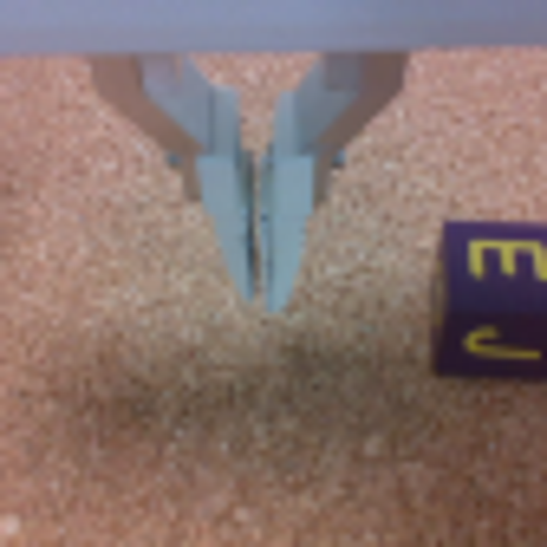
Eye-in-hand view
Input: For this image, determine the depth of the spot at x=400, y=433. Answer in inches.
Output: Estimated at 7.9 inches.
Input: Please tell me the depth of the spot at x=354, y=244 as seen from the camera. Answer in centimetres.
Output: The camera is 25.0 centimetres from the spot at x=354, y=244.
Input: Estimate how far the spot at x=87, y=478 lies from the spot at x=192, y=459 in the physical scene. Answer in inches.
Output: About 1.2 inches, straight-line.
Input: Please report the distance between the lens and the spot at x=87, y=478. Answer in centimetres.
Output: The spot at x=87, y=478 sits about 19.5 centimetres away.
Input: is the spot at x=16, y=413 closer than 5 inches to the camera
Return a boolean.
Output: false
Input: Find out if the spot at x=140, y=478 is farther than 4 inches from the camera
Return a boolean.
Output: true
